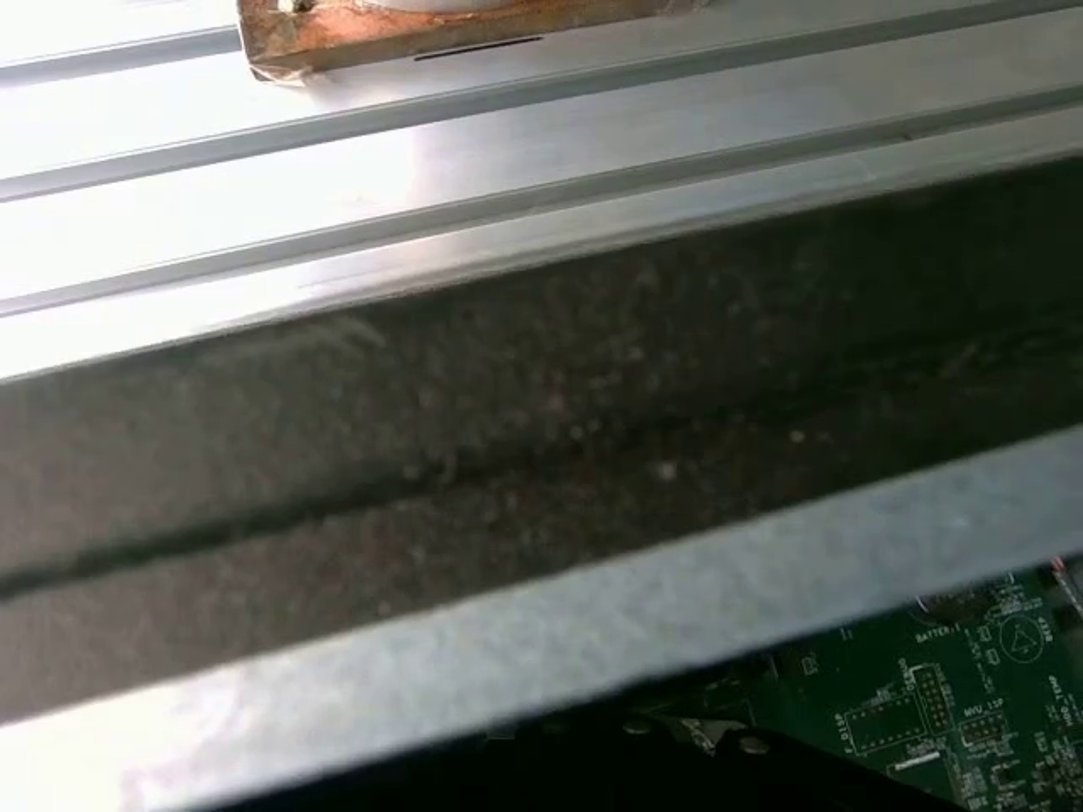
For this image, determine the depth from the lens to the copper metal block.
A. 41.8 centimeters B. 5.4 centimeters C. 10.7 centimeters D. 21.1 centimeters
D

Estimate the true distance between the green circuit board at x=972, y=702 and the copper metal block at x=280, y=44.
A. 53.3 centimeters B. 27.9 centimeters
B

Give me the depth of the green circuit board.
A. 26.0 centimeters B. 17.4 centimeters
B

